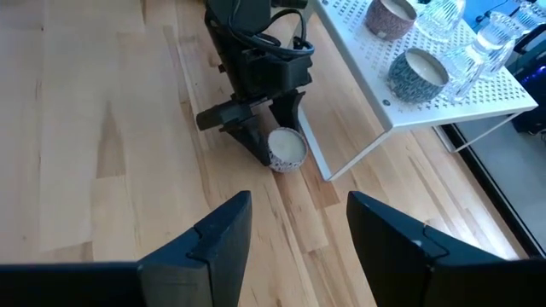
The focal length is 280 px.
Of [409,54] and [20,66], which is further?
[20,66]

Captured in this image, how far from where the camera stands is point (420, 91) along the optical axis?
0.297 m

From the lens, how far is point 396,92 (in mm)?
316

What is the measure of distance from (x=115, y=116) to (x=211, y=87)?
14.3 cm

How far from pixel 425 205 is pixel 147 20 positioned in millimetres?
559

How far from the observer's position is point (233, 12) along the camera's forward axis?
0.266 m

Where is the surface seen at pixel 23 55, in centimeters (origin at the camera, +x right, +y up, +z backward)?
(-33.6, 13.0, -36.1)

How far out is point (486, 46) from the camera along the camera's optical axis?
12.27 inches

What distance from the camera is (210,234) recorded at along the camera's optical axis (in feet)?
0.226

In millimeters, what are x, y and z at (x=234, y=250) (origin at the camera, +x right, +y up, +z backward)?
(-12, -27, -77)

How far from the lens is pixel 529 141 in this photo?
7.760 feet

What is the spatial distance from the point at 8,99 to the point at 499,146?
110.03 inches

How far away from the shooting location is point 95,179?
12.39 inches

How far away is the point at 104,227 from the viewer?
29.4 cm

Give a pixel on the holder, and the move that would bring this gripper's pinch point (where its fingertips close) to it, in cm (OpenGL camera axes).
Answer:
(287, 148), offset (0.2, 2.6, -27.7)

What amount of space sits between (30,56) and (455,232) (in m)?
0.677

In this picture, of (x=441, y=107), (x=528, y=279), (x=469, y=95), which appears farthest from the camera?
(x=469, y=95)

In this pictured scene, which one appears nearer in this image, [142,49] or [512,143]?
[142,49]
